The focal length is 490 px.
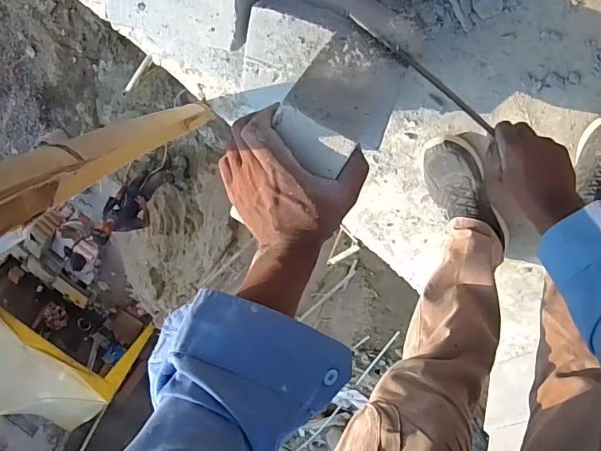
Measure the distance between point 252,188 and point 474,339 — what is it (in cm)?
44.9

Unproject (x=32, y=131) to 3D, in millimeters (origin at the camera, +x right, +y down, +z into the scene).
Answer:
(-3443, -1277, 5540)

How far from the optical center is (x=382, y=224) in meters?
0.995

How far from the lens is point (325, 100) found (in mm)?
408

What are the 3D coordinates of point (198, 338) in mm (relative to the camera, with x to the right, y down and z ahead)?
(-76, 83, 350)

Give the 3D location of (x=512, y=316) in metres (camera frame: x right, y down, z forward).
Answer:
(0.480, 0.198, 1.018)

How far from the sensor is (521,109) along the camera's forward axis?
737 millimetres

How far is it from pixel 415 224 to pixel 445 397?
1.437 ft

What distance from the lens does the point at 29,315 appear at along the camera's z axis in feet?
24.898

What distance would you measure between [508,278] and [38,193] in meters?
0.915

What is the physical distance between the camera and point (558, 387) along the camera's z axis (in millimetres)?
533

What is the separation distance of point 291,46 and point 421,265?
0.614 meters

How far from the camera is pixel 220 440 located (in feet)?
0.993

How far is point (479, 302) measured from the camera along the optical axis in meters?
0.730

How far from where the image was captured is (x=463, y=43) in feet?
2.303

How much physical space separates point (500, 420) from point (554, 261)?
2.337ft

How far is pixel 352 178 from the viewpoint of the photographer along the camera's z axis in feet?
1.433

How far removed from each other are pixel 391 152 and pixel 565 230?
1.594ft
